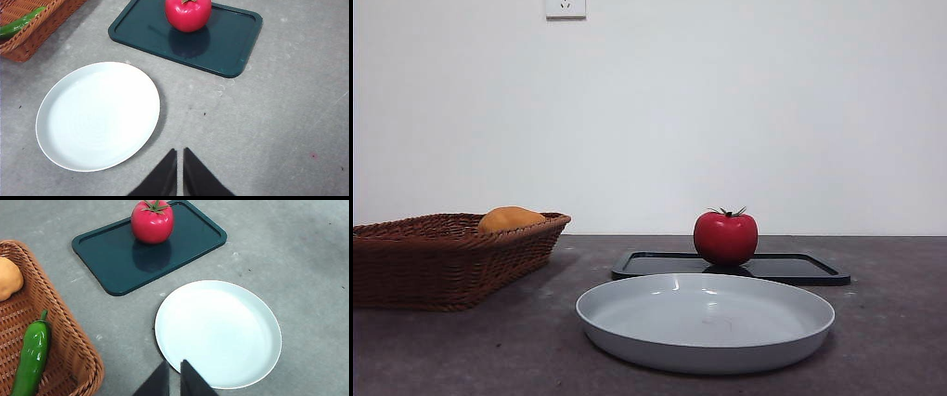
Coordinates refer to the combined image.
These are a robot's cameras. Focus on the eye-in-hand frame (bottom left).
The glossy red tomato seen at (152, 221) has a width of 0.077 meters.
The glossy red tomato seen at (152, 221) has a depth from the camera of 0.513 meters.
